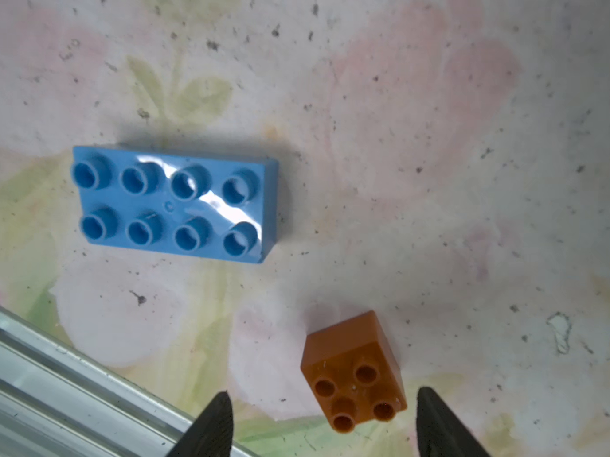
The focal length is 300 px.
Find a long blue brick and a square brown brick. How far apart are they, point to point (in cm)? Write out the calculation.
Long blue brick: at (176, 201), depth ~ 9.8 cm
Square brown brick: at (353, 374), depth ~ 10.6 cm
Gap across the image ~ 8.2 cm
Depth gap = 10.6 - 9.8 = 0.8 cm
Total distance = sqrt(gap across the image**2 + depth gap**2) = sqrt(8.2**2 + 0.8**2) = 8.2 cm
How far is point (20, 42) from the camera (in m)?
0.11
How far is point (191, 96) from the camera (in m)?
0.11
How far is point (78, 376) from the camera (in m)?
0.15
